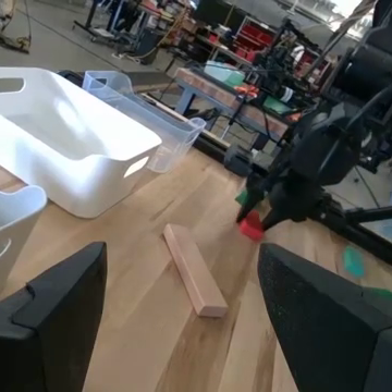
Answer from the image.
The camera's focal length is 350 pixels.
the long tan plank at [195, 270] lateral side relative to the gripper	Right.
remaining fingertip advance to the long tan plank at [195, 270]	9 inches.
